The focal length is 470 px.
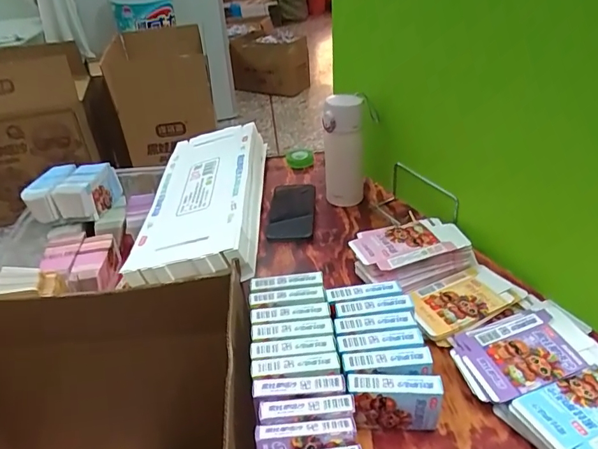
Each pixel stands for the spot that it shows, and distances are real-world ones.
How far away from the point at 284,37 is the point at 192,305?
2.25 meters

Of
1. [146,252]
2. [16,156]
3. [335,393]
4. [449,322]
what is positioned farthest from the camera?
[16,156]

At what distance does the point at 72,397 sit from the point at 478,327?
2.417 ft

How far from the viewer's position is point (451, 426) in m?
0.50

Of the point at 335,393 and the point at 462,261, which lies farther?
the point at 462,261

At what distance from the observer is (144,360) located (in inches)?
32.50

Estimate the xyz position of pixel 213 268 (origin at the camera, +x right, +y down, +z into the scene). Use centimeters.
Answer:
(-12.6, 6.5, 69.9)

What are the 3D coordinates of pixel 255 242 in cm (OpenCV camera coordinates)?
(-7.0, 2.8, 75.8)

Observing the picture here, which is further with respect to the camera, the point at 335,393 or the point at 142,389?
the point at 142,389

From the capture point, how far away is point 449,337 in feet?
1.91

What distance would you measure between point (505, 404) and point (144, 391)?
66.0 cm

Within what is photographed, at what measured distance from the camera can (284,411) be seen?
0.46m

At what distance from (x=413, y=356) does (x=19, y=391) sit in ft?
2.47

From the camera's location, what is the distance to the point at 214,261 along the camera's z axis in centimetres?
69.6

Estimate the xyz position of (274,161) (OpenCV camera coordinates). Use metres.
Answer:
(-0.052, -0.133, 0.993)

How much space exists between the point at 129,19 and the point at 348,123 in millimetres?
1892

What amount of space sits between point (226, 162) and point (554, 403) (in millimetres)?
666

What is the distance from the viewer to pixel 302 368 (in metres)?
0.49

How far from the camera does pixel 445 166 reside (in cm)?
100.2

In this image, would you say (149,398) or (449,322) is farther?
(149,398)

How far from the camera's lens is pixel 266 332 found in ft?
1.76

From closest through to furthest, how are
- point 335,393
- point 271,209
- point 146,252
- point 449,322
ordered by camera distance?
point 335,393
point 449,322
point 146,252
point 271,209

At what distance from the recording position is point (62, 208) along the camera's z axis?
96.7 cm
